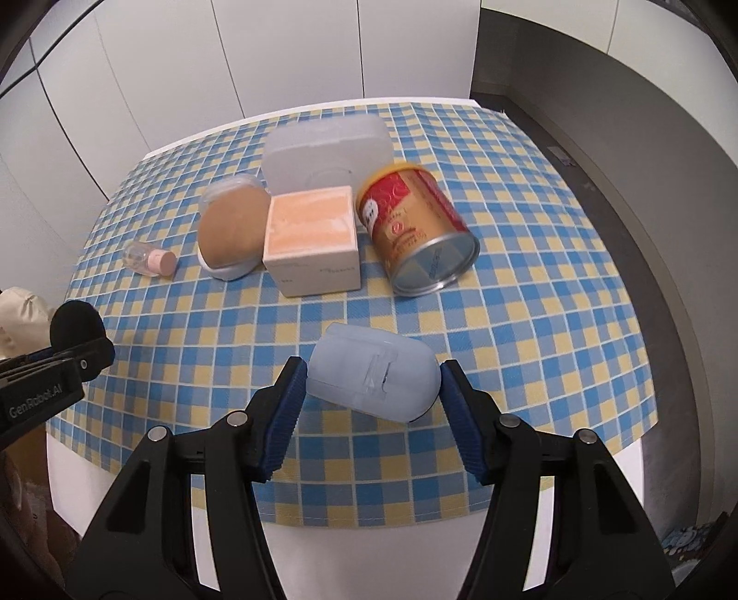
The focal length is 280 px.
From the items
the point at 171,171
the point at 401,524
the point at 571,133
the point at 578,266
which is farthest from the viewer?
the point at 571,133

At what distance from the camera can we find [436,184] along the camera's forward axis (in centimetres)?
16.0

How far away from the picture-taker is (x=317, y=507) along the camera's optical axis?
0.387 feet

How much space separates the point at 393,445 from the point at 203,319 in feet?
0.49

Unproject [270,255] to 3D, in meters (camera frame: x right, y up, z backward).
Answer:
(-0.053, 0.019, -0.145)

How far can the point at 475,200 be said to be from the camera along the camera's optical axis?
0.722ft

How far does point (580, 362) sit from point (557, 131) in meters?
1.51

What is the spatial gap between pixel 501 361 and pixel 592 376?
0.07 metres

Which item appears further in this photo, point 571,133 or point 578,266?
point 571,133

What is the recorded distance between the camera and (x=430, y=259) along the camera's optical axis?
14.8 cm

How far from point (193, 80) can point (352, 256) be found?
1092 millimetres

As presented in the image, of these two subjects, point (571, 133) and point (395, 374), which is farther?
point (571, 133)

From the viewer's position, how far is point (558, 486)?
54 mm

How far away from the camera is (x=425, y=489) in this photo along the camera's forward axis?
0.12m

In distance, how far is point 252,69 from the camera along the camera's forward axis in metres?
0.70

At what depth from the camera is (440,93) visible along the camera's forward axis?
2.963 ft

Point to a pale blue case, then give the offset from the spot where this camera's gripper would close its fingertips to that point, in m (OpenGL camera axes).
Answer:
(374, 371), offset (0.001, 0.003, 0.012)

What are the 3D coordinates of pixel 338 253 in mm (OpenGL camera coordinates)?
(-16, 20, -146)
